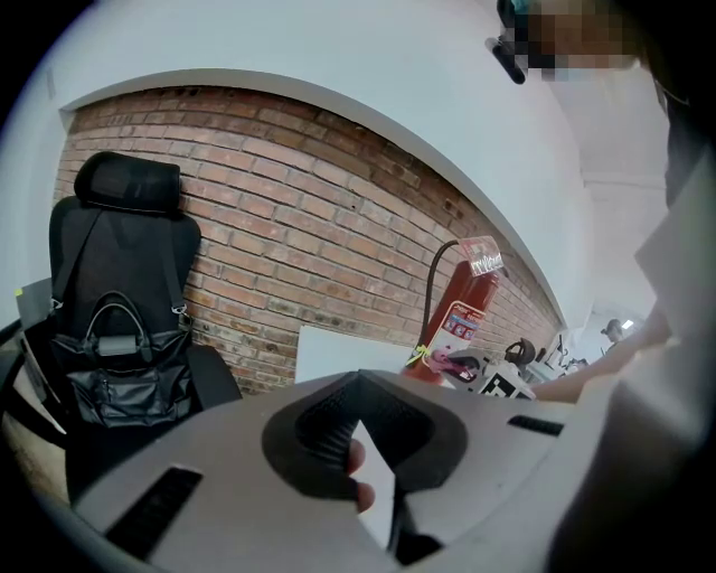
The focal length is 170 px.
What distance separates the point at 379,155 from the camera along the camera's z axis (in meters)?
0.48

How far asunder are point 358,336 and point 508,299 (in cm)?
103.2

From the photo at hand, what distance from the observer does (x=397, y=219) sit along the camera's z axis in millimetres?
570

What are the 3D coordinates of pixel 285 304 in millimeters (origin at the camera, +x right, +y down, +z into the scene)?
(-248, 59, 562)

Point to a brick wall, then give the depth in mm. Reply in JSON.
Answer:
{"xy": [280, 223], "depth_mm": 482}

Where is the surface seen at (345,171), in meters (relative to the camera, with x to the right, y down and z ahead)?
(-0.038, -0.374, 0.478)

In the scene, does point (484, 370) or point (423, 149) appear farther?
point (423, 149)

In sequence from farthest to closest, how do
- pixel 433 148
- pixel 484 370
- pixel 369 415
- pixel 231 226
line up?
pixel 231 226 → pixel 433 148 → pixel 484 370 → pixel 369 415

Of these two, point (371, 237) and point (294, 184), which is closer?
point (294, 184)

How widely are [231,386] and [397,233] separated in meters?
0.65

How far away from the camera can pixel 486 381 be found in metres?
0.23

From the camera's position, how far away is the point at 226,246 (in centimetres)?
45.7

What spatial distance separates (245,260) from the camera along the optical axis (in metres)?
0.48

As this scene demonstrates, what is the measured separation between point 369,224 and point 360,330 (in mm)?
407

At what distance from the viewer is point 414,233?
1.967 feet

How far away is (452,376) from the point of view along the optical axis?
1.033 feet

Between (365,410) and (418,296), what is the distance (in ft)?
2.13

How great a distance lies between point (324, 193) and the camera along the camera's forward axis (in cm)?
48.6
